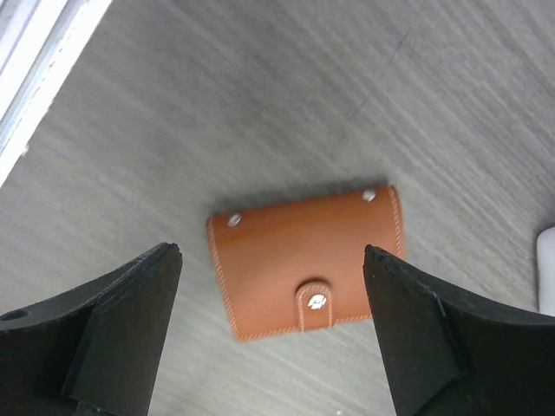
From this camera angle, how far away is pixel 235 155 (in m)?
0.18

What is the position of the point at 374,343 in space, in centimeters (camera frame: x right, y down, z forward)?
(6.7, 9.3, 23.6)

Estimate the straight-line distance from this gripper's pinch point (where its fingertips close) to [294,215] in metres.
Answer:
0.04

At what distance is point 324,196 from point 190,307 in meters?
0.11

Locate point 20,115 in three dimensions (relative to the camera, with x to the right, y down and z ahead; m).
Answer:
(-0.130, -0.047, 0.169)

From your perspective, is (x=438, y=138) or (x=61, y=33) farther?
(x=438, y=138)

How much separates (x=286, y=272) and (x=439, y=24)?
0.15m

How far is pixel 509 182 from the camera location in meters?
0.20

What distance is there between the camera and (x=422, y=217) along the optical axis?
0.20 m

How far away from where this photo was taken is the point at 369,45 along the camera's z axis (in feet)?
0.55

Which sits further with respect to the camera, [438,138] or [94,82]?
[438,138]

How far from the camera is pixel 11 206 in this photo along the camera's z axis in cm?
18.5

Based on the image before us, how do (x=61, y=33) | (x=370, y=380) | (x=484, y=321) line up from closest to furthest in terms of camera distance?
(x=484, y=321) < (x=61, y=33) < (x=370, y=380)

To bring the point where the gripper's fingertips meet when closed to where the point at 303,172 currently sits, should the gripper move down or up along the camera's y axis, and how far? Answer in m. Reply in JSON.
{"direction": "up", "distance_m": 0.039}

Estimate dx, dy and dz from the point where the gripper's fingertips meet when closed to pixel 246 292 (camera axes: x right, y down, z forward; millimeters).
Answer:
(-14, 28, 43)

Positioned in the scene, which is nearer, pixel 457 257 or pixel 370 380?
pixel 457 257

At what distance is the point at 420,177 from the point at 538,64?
81 millimetres

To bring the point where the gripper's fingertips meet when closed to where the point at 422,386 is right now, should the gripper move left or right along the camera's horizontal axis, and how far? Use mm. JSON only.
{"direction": "right", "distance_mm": 42}

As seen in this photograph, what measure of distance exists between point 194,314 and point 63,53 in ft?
0.53

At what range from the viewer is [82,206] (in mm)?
187

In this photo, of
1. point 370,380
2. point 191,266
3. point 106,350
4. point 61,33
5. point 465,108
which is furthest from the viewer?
point 370,380

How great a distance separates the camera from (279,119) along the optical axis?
17.7cm

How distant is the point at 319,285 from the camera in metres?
0.19

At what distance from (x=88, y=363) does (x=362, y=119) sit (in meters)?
0.16

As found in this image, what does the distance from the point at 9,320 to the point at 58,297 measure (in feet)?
0.07

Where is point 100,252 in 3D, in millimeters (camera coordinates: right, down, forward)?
(-104, 25, 198)

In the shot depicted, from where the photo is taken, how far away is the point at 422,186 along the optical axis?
195 millimetres
